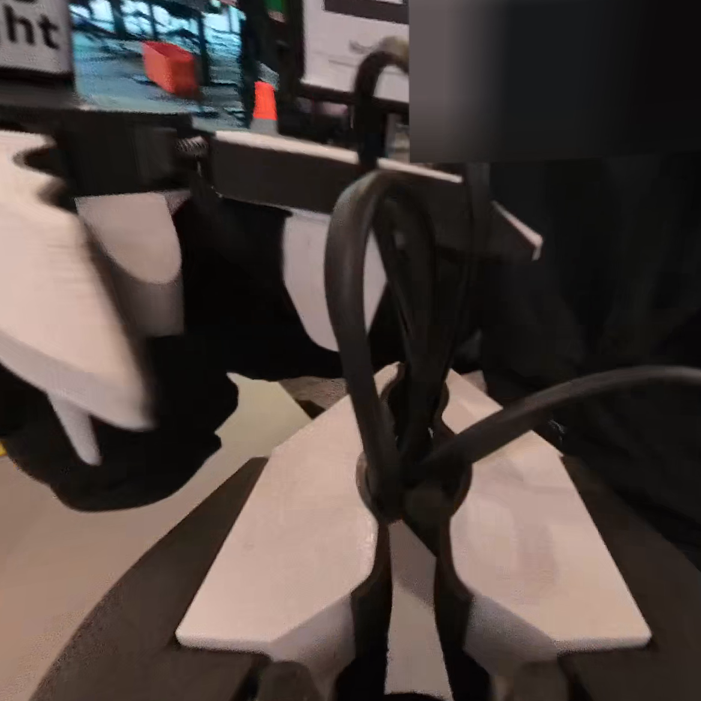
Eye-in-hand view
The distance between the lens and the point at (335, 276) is 7.5 centimetres.
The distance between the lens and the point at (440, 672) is 29.5 centimetres.
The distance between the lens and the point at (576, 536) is 7.0 centimetres.
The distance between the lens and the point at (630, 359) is 29.2 centimetres.
